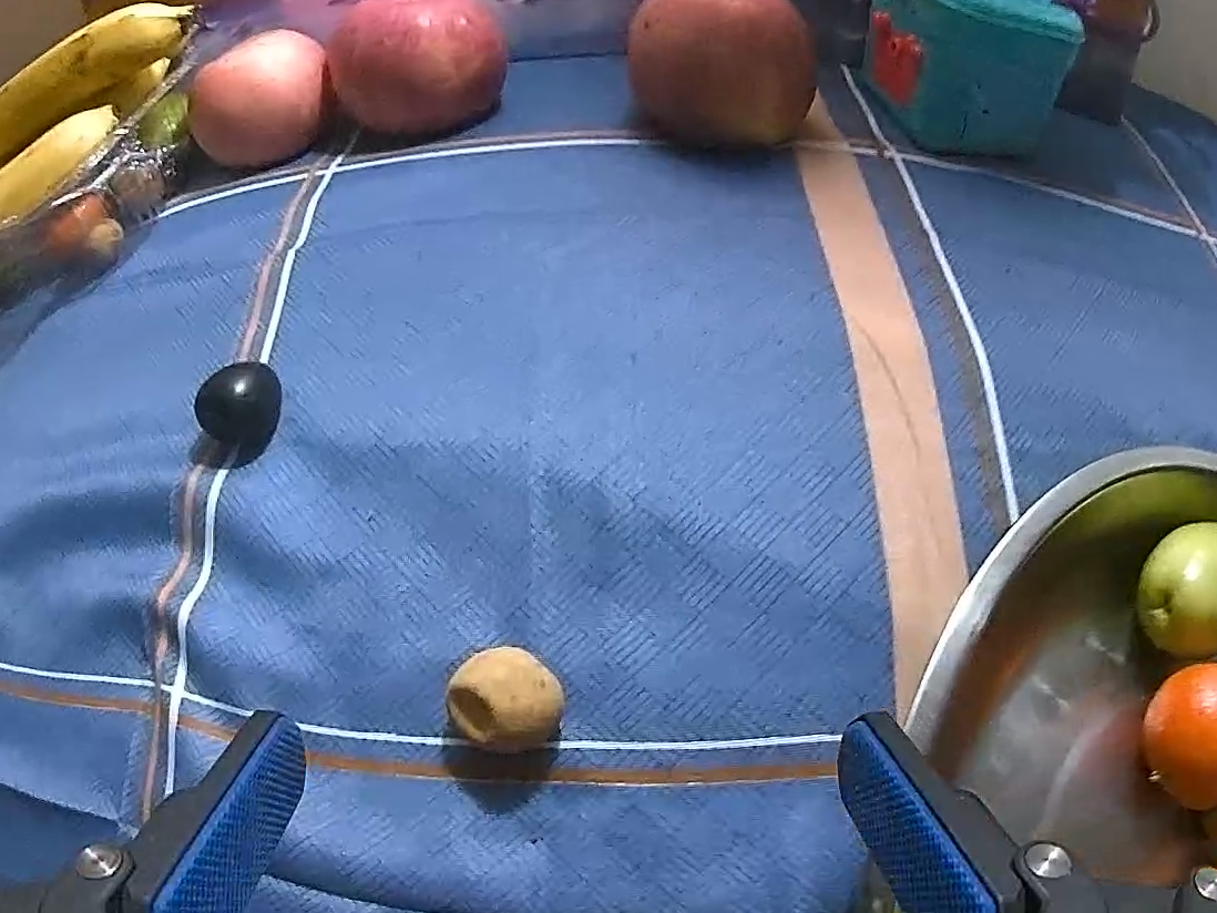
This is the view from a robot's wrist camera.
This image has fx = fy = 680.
In the comparison between the teal box and the small brown fruit near <505, 696>, the closer to the camera is the small brown fruit.
Of the pair the steel bowl and the small black fruit near <236, 402>, the one farther out is the small black fruit.
The physical width of the small brown fruit near <505, 696> comes out to 3 cm.
